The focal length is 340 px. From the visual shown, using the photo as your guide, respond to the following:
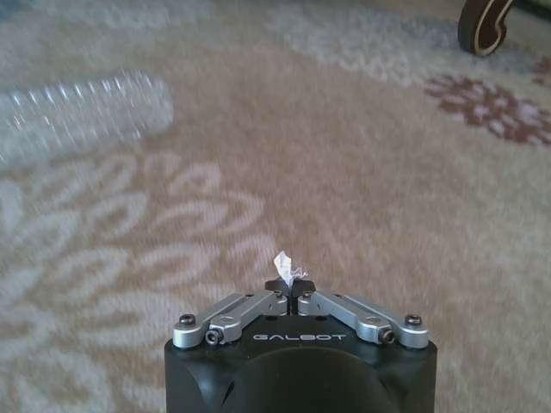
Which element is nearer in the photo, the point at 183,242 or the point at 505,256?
the point at 183,242

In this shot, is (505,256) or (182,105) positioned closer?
(505,256)

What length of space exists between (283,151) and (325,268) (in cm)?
15.0

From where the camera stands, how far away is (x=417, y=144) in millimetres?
412

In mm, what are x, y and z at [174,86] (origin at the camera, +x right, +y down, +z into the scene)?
(-123, -157, 427)

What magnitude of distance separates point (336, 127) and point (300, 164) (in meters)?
0.097

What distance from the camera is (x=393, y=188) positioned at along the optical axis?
1.131 feet

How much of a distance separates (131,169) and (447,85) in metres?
0.529

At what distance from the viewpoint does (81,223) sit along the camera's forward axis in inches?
10.09

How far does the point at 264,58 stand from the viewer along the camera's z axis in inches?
20.94

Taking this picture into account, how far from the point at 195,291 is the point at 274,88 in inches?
12.89

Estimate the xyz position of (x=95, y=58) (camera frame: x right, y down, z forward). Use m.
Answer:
(-0.237, -0.204, 0.450)

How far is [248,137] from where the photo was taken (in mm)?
371

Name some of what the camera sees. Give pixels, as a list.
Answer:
- small crumpled wrapper (286,265)

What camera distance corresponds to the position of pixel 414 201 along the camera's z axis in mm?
334

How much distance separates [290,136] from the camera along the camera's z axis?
15.14 inches

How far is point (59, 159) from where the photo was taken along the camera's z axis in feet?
0.988

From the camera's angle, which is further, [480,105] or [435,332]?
[480,105]
